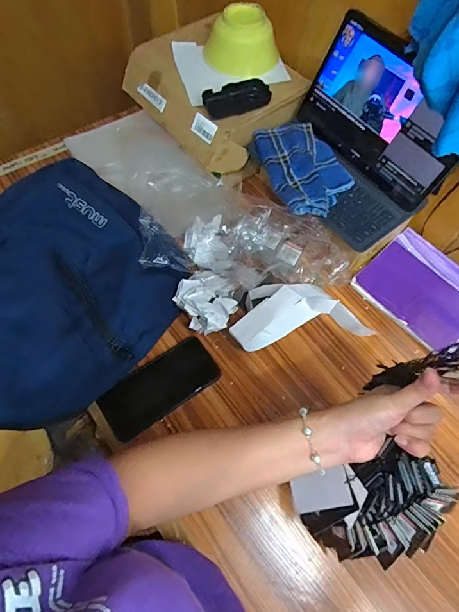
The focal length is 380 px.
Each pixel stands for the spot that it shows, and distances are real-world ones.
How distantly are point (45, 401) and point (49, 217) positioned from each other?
0.283m

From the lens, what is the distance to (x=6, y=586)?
20.0 centimetres

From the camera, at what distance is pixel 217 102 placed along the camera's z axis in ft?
2.055

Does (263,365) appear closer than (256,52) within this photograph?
Yes

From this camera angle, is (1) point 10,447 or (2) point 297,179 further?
(2) point 297,179

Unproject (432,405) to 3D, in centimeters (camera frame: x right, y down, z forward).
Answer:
(18.5, 9.1, 34.8)

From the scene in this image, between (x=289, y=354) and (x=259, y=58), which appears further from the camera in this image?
(x=259, y=58)

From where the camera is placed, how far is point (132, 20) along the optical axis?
3.394ft

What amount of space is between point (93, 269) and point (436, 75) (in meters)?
0.503

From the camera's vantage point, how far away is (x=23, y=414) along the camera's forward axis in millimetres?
513

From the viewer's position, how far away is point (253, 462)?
35.1 cm

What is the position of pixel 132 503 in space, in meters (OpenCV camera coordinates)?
(-0.086, 0.175, 0.339)

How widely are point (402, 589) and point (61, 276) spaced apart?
62.6 cm

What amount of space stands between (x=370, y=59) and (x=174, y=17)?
1.952ft

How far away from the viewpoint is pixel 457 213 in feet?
2.002

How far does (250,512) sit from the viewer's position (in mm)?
503

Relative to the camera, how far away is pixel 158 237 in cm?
57.4

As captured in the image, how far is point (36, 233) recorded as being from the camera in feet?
1.974

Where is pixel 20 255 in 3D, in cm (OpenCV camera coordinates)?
(-32.5, -7.8, 59.5)

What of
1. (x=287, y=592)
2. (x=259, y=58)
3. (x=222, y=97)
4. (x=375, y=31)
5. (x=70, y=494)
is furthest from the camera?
(x=259, y=58)

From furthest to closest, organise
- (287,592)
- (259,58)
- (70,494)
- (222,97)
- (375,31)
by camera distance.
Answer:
(259,58) → (222,97) → (375,31) → (287,592) → (70,494)

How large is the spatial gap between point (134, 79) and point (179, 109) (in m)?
0.122

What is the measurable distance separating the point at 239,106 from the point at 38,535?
63.5 centimetres
